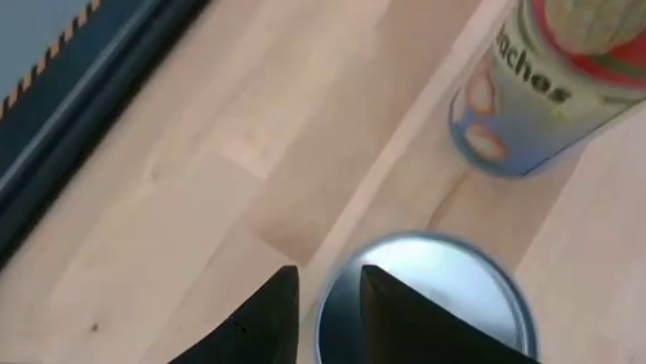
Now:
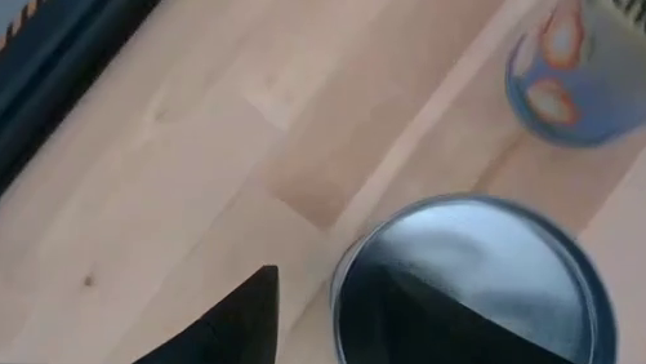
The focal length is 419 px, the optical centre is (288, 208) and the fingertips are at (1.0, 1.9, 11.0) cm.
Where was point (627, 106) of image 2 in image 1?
[540, 143]
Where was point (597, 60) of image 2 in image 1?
[507, 108]
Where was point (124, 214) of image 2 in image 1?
[126, 264]
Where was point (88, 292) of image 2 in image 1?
[96, 336]
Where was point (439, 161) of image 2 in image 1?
[399, 198]
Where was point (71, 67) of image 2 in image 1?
[74, 140]
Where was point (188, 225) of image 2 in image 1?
[184, 269]
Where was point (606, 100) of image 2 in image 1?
[522, 139]
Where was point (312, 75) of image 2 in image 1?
[285, 131]
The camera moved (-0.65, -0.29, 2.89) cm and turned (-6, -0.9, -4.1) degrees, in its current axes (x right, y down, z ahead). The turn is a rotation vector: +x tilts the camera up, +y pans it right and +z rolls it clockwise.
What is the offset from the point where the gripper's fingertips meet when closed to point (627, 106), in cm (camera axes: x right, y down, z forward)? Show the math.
Match in image 1: (540, 143)
Lens distortion: small
Corrected for the turn = (540, 143) rotated by (6, 0.9, 4.1) degrees = (560, 116)
Shift in x = 560 - 627 = -67 px
Pixels from centre = 560 - 288 = 272 px
Depth = (focal length × move right - pixels from centre × move ahead) / shift = (419 × (-0.65) - 272 × 2.89) / (-67) = (-272.35 - 786.08) / (-67) = -1058.43 / (-67) = 15.8 cm
Right of the camera ≈ 13.0 cm
Down from the camera ≈ -3.9 cm
Offset = (right, down, depth) - fingertips = (13.0, -3.9, 15.8) - (1.0, 1.9, 11.0) = (12.0, -5.8, 4.8) cm
Between the fingers? no
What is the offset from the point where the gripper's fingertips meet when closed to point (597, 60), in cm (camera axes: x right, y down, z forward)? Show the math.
Match in image 1: (507, 108)
Lens distortion: small
Corrected for the turn = (507, 108) rotated by (6, 0.9, 4.1) degrees = (531, 76)
Shift in x = 531 - 597 = -66 px
Pixels from centre = 531 - 288 = 243 px
Depth = (focal length × move right - pixels from centre × move ahead) / shift = (419 × (-0.65) - 243 × 2.89) / (-66) = (-272.35 - 702.27) / (-66) = -974.62 / (-66) = 14.8 cm
Right of the camera ≈ 11.1 cm
Down from the camera ≈ -5.3 cm
Offset = (right, down, depth) - fingertips = (11.1, -5.3, 14.8) - (1.0, 1.9, 11.0) = (10.1, -7.2, 3.8) cm
Between the fingers? no
